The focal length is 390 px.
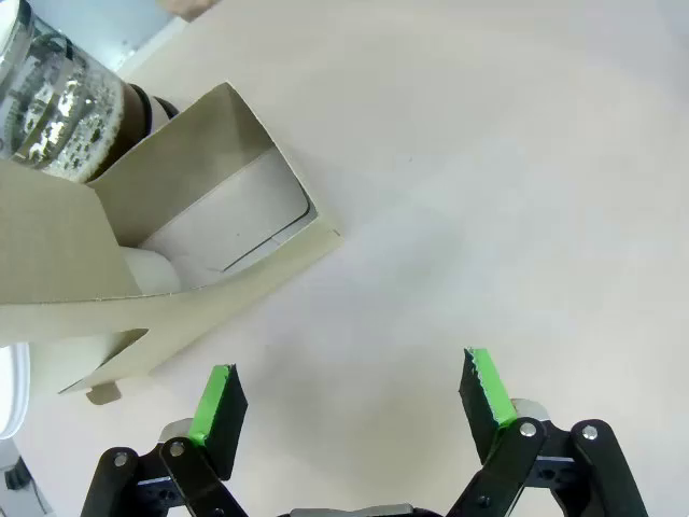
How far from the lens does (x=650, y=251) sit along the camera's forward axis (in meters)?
0.213

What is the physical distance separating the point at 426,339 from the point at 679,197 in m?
0.223

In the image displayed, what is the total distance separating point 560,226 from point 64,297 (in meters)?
0.264

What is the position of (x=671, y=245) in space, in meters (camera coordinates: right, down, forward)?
(0.235, -0.014, 0.211)

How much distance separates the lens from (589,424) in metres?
0.085

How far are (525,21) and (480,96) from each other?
0.286ft

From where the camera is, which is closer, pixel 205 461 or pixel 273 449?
pixel 205 461

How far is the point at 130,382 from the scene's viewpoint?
0.864ft

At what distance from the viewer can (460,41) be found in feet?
0.802

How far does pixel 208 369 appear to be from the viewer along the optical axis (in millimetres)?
255

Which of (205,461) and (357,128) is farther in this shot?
(357,128)

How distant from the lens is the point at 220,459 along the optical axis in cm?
10.0

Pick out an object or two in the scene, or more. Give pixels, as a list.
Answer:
- clear jar (48, 102)
- dark drink (136, 105)

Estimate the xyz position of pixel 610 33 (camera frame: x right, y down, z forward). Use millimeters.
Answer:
(219, -189, 226)

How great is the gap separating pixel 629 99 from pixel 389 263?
0.745ft

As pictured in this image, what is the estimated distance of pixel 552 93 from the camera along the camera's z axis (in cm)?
23.2

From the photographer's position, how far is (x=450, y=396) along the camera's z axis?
22.9 cm

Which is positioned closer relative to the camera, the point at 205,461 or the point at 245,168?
the point at 205,461
